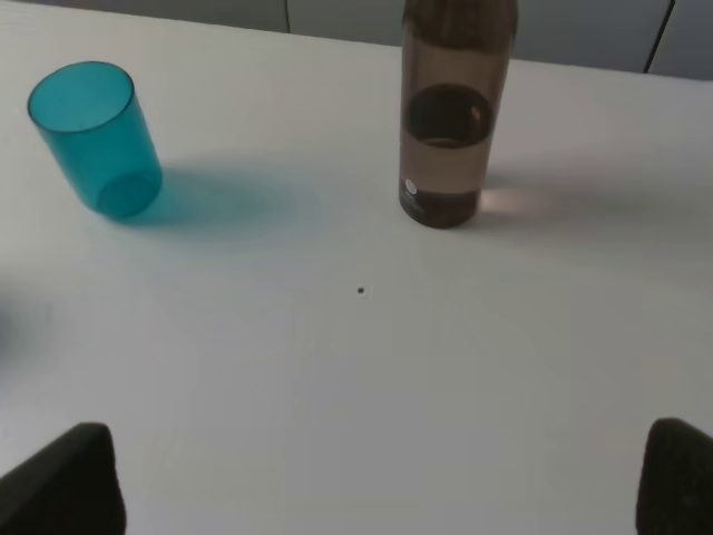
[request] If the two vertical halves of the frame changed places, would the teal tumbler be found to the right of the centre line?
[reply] yes
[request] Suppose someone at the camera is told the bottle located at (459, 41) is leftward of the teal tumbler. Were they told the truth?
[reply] no
